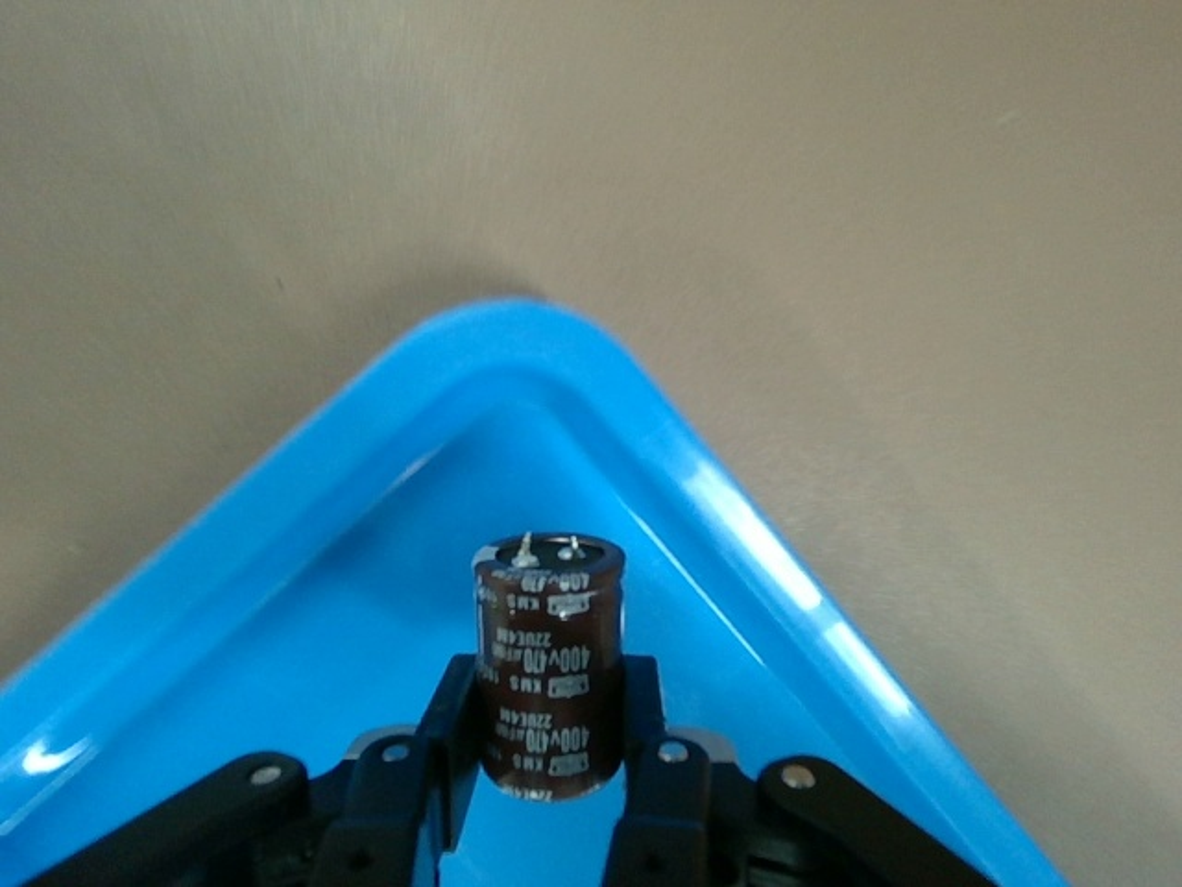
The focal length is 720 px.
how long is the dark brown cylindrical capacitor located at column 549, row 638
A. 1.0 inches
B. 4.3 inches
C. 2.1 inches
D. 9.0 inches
C
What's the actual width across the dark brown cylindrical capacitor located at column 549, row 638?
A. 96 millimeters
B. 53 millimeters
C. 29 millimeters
C
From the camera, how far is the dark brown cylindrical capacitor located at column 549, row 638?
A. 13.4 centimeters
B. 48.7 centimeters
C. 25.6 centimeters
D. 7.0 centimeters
A
